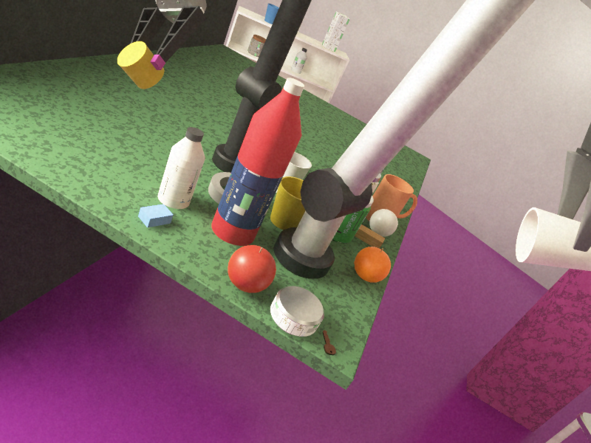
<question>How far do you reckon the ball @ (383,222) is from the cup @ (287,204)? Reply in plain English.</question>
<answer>Around 27.1 centimetres.</answer>
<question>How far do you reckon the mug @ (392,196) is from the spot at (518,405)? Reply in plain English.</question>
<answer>Around 164.5 centimetres.</answer>
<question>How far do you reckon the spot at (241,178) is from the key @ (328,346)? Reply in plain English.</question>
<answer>Around 31.5 centimetres.</answer>
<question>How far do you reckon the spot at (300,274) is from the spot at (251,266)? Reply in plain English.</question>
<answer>Around 15.2 centimetres.</answer>
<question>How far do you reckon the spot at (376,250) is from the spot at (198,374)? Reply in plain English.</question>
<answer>Around 108.8 centimetres.</answer>
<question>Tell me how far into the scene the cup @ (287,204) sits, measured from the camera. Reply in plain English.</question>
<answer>Approximately 90.6 centimetres.</answer>
